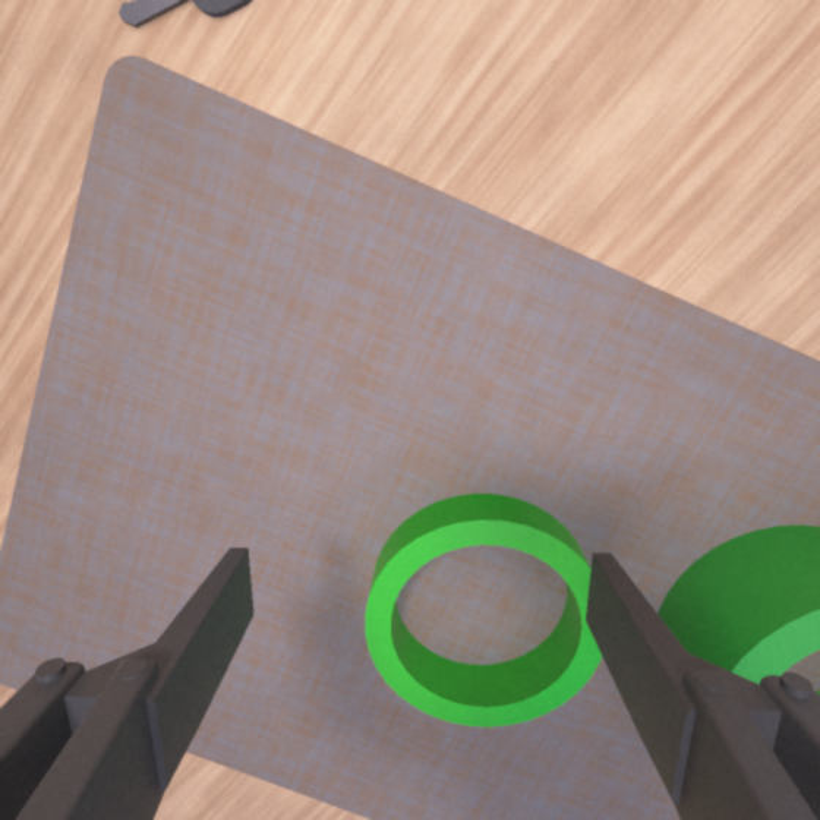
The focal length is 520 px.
### I'm aiming for the roll of tape at 491,683: left or right from here?
right

### Would the gripper have to move left or right to meet the roll of tape at 750,602?
right

### Work out how far left or right the surface at 114,232 is from the claw. [inches]
4.6 to the left

### Given the gripper's current pointing direction, how far ahead of the fingertips is the roll of tape at 750,602, in inches?
1.6

### Do I correct left or right to get aligned with the surface at 549,44?
right

### Relative to the gripper's current aim, how far over and up or down is the surface at 24,461, in inches?
6.7 to the left, 0.1 up

### Is the roll of tape at 491,683 beyond where the jaws end up after a 6 in advance along their pointing direction? Return a boolean.
false

